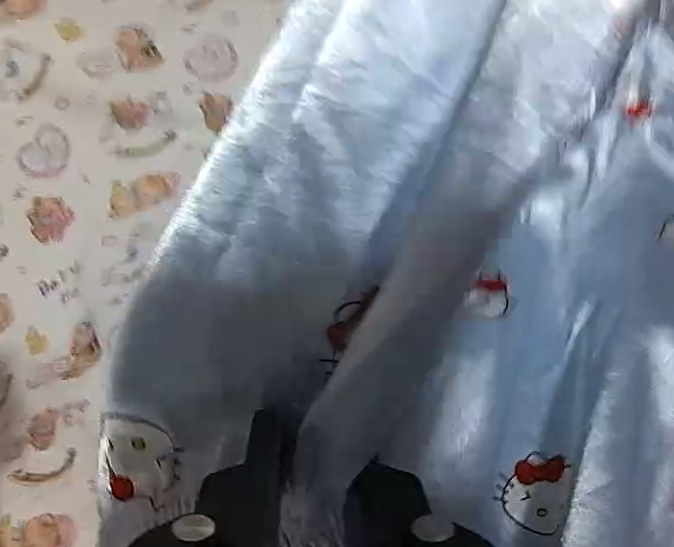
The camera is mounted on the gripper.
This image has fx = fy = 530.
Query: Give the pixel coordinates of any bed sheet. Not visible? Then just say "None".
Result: (4, 164)
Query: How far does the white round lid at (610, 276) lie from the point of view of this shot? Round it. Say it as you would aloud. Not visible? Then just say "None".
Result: None
